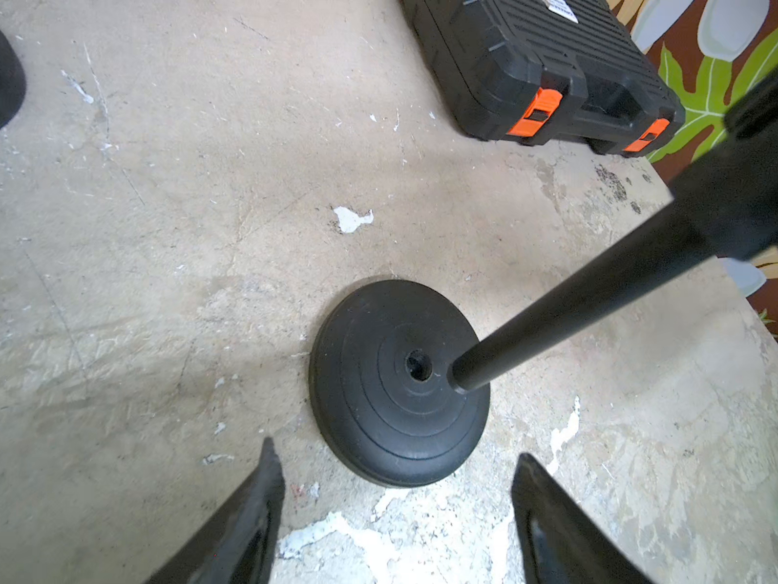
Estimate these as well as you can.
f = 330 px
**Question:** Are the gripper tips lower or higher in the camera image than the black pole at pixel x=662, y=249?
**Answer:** Lower

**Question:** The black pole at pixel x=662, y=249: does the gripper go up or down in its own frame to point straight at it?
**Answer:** Up

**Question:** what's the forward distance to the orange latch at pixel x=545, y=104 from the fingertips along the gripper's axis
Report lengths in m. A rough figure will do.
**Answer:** Roughly 0.30 meters

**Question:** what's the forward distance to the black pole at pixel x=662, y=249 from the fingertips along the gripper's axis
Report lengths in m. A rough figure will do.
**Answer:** Roughly 0.02 meters

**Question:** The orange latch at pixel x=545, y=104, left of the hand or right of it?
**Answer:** Right

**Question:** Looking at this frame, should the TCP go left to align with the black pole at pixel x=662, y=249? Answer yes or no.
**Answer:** No

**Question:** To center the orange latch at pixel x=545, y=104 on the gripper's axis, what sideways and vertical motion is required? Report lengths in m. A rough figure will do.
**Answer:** 0.14 meters right; 0.09 meters up

